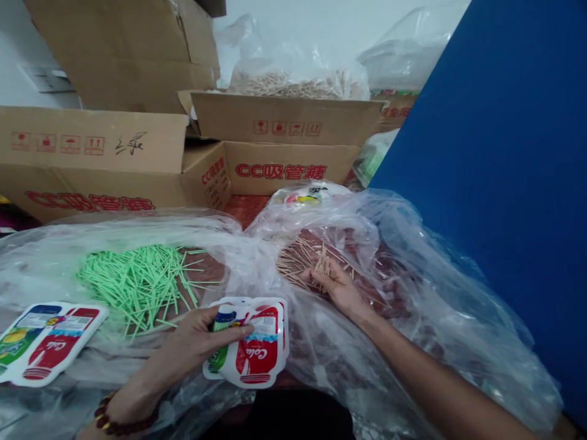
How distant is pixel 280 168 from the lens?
0.634 metres

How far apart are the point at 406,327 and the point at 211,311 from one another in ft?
1.118

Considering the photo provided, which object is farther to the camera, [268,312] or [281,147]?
[281,147]

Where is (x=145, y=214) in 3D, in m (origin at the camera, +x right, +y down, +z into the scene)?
(-0.352, -0.019, 0.414)

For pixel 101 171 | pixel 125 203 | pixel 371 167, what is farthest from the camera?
pixel 371 167

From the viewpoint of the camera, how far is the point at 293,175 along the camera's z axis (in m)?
0.665

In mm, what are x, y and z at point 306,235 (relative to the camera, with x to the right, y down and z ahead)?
(35, 60, 574)

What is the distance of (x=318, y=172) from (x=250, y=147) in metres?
0.248

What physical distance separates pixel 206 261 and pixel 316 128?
545mm

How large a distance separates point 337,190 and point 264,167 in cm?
25.4

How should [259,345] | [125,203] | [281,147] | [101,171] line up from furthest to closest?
[281,147], [125,203], [101,171], [259,345]

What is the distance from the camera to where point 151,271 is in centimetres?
38.9

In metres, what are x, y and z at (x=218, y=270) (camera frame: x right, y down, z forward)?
(-0.183, 0.163, 0.446)

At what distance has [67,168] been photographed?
316 mm

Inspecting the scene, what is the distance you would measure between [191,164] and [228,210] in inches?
11.20

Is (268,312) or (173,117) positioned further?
(173,117)

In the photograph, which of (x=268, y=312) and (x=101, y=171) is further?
(x=101, y=171)

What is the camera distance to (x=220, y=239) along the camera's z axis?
38.0 cm

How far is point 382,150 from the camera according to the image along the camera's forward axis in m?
0.616

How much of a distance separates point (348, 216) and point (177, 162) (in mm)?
378

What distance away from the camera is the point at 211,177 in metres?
0.462

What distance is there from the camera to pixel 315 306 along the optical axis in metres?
0.355

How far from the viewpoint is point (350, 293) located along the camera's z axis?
337mm
